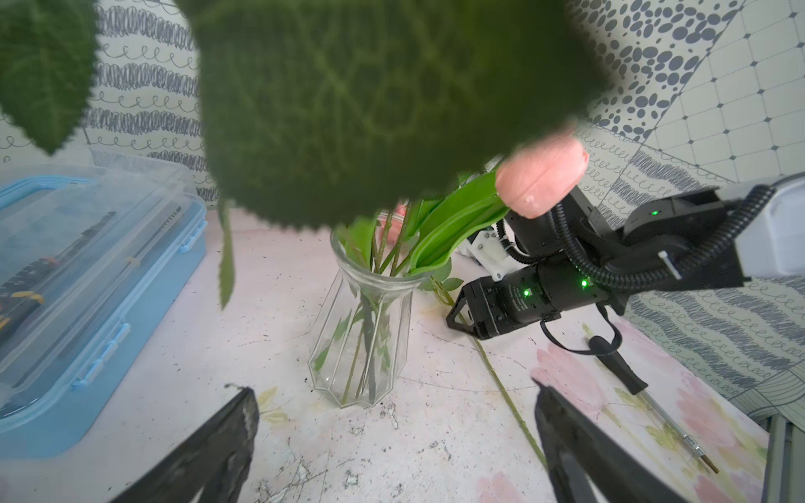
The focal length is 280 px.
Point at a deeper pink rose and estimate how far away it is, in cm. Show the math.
Position in the image: (538, 175)
Edge pixels: (503, 201), (582, 147)
Span in pixels = sqrt((582 - 503)**2 + (201 - 147)**2) = 96 px
Actual span ~ 4.1 cm
Distance from the camera = focal length * actual span / span in pixels = 280 * 4.1 / 96 = 12.0 cm
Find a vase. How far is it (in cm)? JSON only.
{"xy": [359, 355], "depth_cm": 26.9}
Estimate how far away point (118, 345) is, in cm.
23.7
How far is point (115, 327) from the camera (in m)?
0.238
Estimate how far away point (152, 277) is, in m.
0.285
